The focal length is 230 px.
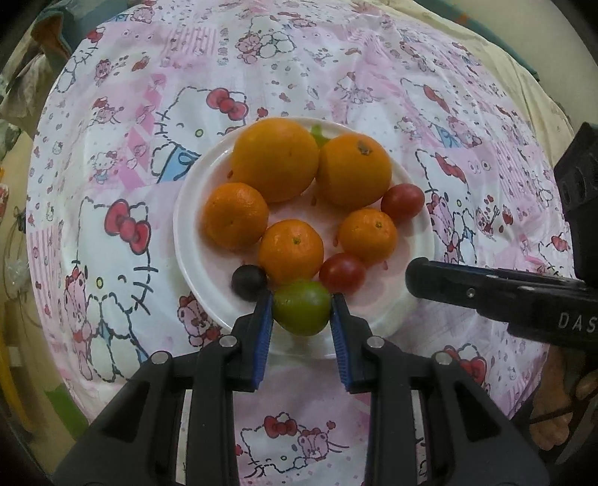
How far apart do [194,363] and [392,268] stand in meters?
0.154

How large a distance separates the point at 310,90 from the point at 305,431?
313mm

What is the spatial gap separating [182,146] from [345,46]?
316 millimetres

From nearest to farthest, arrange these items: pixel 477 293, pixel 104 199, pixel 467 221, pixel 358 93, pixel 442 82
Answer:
pixel 477 293 → pixel 104 199 → pixel 467 221 → pixel 358 93 → pixel 442 82

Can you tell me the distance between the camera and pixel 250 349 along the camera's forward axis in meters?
0.076

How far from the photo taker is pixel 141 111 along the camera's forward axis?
16.6cm

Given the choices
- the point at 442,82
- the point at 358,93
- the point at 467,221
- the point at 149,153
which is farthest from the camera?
the point at 442,82

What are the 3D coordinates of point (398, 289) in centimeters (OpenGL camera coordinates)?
(7.2, -3.6, -15.5)

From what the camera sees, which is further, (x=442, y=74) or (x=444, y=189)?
(x=442, y=74)

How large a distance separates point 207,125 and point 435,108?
312mm

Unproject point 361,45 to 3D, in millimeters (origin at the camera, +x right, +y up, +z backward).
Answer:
(100, 319, -268)

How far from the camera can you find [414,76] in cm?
27.4

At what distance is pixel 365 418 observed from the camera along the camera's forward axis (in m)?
0.132

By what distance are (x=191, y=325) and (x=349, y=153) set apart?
0.527 ft

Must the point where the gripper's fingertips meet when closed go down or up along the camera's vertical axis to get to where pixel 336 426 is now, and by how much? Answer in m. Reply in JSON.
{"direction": "down", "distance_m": 0.103}

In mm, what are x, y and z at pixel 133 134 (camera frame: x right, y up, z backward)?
(-156, 99, -156)

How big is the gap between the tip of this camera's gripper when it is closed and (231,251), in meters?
0.061

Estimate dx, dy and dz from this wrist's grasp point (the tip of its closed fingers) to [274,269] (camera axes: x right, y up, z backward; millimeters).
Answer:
(-15, 17, -7)

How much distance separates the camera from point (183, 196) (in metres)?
0.146

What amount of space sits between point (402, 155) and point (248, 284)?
0.198 meters

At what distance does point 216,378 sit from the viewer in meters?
0.059

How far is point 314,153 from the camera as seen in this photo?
0.155 metres

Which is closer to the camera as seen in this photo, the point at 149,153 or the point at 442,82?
the point at 149,153

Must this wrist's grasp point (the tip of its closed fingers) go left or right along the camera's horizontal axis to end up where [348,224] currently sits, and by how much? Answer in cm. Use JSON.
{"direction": "right", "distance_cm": 3.4}

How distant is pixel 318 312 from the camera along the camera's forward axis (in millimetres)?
107

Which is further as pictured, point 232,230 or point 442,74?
point 442,74

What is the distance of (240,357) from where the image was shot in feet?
0.238
